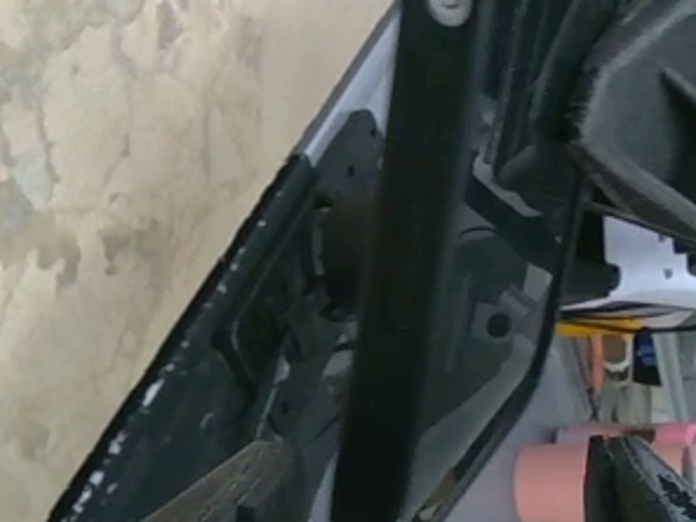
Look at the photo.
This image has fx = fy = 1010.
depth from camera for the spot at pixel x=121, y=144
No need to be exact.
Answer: ~41 cm
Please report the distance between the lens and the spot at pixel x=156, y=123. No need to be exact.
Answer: ~44 cm
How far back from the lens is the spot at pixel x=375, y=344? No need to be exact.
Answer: ~14 cm
